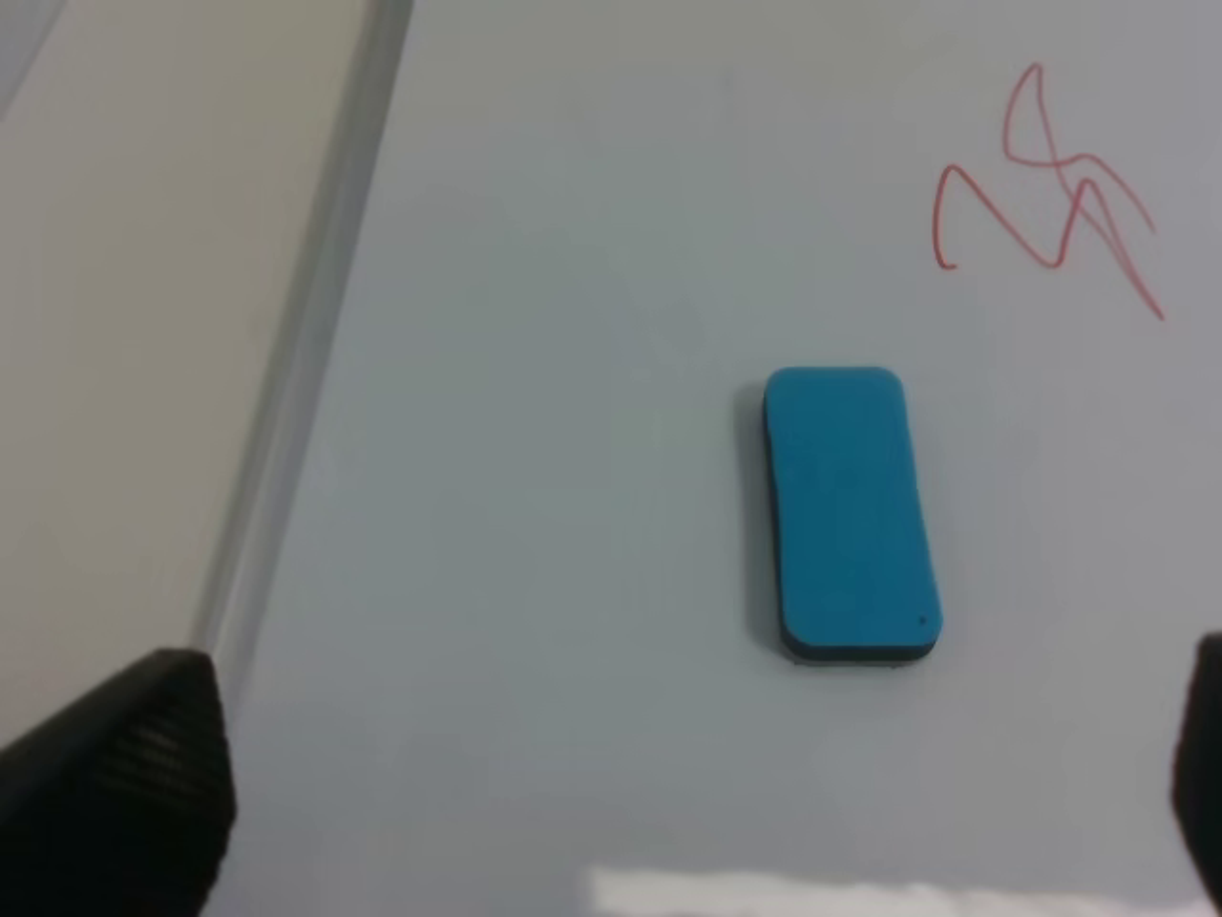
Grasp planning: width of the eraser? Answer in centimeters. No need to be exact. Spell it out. five centimetres
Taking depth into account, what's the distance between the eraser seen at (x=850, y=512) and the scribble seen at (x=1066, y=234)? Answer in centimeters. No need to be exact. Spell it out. eighteen centimetres
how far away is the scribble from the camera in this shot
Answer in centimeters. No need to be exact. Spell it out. forty-eight centimetres
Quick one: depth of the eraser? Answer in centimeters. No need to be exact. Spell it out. thirty-nine centimetres
